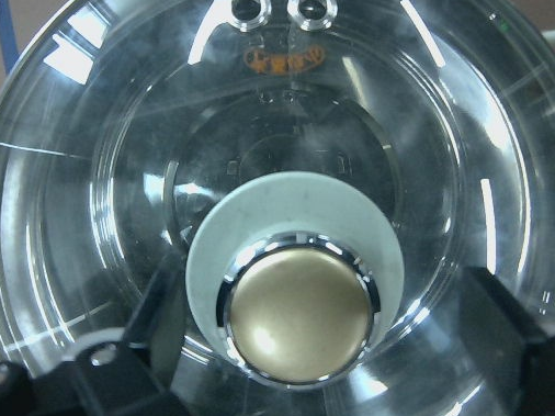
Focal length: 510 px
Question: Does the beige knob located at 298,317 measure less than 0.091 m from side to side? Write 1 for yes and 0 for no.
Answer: 1

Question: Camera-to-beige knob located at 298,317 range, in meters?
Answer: 0.135 m, roughly.

